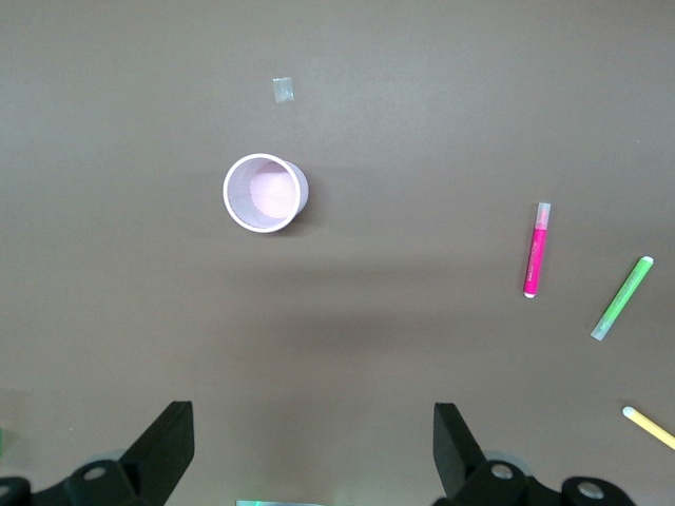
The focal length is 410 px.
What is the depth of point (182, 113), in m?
0.550
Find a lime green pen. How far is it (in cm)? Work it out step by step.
Position in the image: (645, 263)
Opposite edges: (595, 337), (649, 257)
Size in the image = √((649 − 595)² + (337 − 257)²) = 97 px
Real size ≈ 12.9 cm
Distance from the camera = focal length × real size / size in the image = 410 × 12.9 / 97 = 54.5 cm
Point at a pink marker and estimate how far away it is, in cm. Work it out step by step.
Position in the image: (544, 208)
Opposite edges: (529, 298), (545, 202)
Size in the image = √((545 − 529)² + (298 − 202)²) = 97 px
Real size ≈ 13.2 cm
Distance from the camera = focal length × real size / size in the image = 410 × 13.2 / 97 = 55.8 cm
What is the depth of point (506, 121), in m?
0.528
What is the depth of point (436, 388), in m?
0.613
